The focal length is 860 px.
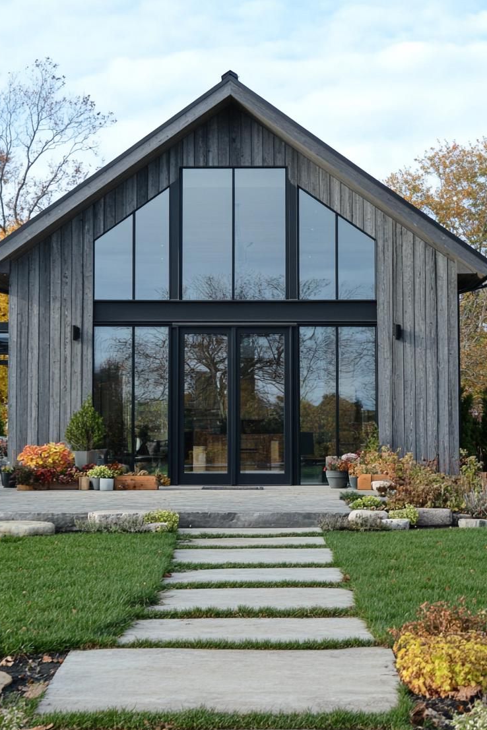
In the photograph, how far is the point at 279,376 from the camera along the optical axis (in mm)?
14065

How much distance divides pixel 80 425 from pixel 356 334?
4.71 metres

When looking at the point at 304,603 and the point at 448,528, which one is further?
the point at 448,528

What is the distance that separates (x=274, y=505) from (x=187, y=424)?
13.0ft

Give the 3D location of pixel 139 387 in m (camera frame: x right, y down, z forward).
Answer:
(-1.70, 0.37, 14.03)

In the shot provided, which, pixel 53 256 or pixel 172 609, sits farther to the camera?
pixel 53 256

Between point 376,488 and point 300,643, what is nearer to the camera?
point 300,643

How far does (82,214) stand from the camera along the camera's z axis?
1431 centimetres

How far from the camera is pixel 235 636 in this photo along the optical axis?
4.83m

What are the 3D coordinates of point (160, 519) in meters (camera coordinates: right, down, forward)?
(-0.89, 1.66, 9.16)

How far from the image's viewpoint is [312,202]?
14460 mm

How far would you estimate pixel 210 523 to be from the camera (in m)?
9.49

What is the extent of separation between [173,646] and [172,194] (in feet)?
35.5

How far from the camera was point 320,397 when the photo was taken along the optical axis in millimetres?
14032

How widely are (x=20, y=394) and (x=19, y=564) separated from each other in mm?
7263

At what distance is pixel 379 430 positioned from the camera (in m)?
13.9

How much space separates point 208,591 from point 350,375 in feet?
27.4

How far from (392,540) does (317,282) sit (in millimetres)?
6738

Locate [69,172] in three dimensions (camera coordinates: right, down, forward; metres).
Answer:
(-5.94, -6.58, 29.46)

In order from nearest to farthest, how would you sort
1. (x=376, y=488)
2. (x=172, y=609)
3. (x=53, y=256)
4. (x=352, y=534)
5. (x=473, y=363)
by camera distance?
1. (x=172, y=609)
2. (x=352, y=534)
3. (x=376, y=488)
4. (x=53, y=256)
5. (x=473, y=363)

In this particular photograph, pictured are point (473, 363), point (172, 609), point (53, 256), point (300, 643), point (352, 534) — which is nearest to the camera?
point (300, 643)

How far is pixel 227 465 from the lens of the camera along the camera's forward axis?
45.5 feet

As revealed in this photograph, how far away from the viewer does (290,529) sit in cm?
948
